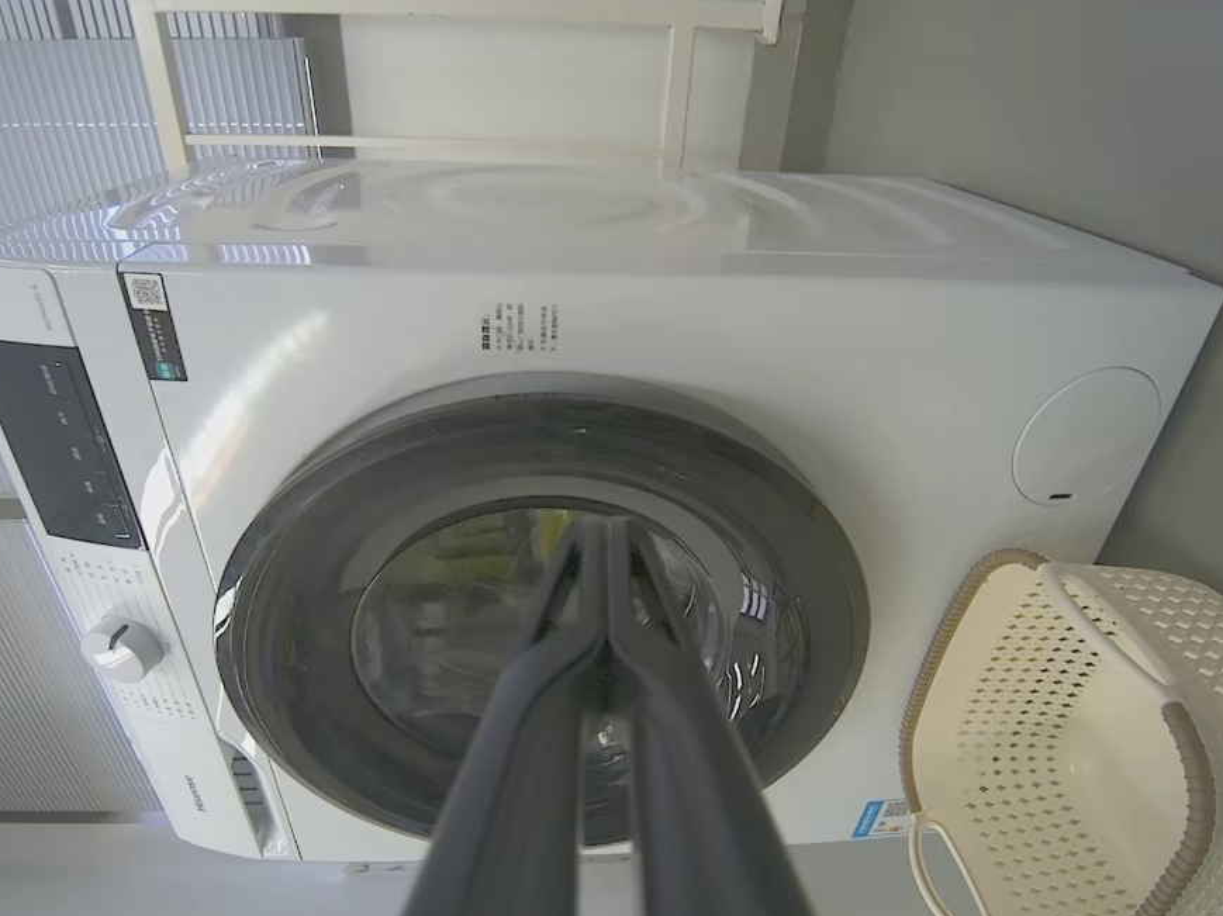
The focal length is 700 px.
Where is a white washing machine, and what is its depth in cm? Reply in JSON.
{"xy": [338, 367], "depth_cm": 40.4}
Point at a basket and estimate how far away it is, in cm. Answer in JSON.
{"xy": [1132, 754], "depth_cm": 51.8}
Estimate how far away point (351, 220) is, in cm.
45.7
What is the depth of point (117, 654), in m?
0.49
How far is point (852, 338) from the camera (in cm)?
40.6
